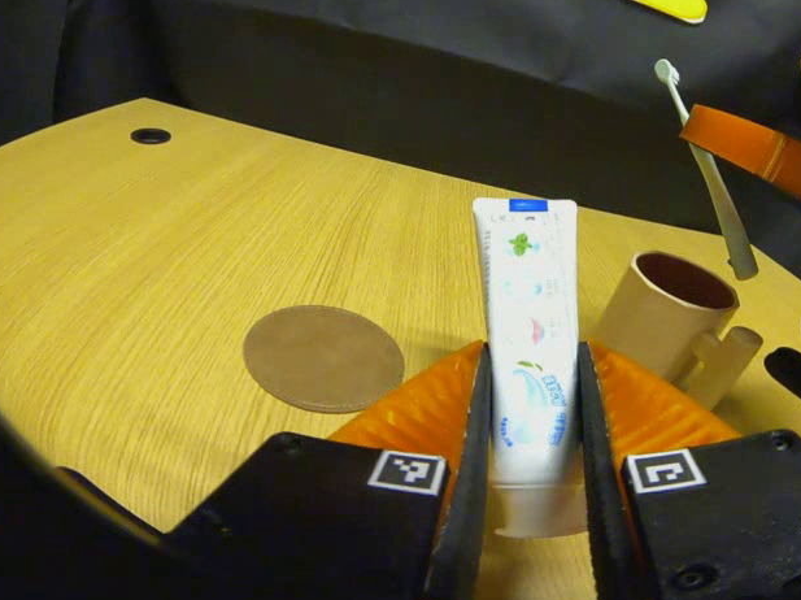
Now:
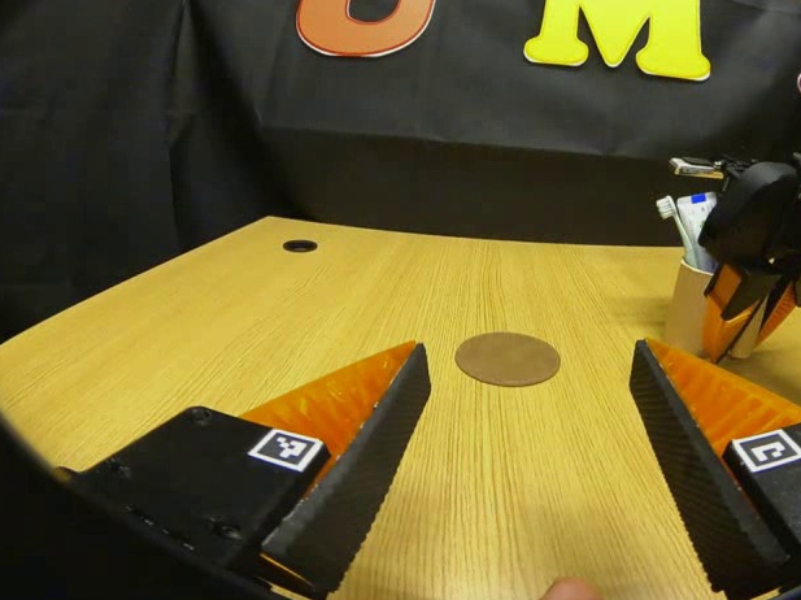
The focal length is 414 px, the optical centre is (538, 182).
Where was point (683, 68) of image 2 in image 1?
[674, 3]
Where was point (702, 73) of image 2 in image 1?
[696, 15]
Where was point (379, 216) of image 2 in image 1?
[259, 118]
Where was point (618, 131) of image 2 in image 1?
[574, 57]
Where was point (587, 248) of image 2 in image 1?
[501, 197]
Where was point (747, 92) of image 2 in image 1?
[742, 52]
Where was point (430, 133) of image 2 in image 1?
[338, 21]
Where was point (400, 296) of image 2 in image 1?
[224, 222]
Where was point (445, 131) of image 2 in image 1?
[357, 21]
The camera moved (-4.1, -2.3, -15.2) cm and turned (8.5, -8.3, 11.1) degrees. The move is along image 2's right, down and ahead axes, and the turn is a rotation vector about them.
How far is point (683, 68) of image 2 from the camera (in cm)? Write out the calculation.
Same point in image 1: (674, 3)
Lens distortion: too large to triangulate
Depth ≈ 70.6 cm
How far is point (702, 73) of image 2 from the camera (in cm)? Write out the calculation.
Same point in image 1: (696, 15)
Lens distortion: too large to triangulate
Depth ≈ 71.2 cm
